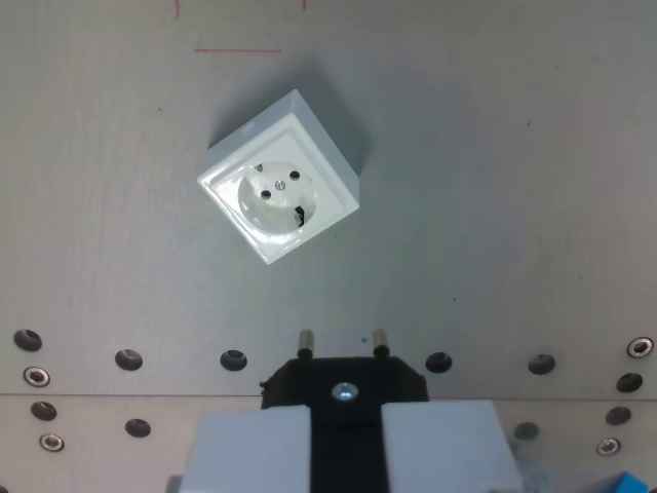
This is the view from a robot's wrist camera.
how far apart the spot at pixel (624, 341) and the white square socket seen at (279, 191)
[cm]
26.1 cm
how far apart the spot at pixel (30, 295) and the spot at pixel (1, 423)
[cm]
11.8 cm
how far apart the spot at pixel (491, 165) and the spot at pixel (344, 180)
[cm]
9.7 cm
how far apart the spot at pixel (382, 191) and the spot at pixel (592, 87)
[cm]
12.8 cm
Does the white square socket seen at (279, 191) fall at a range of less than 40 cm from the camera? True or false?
true
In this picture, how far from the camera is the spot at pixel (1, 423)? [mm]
449 mm
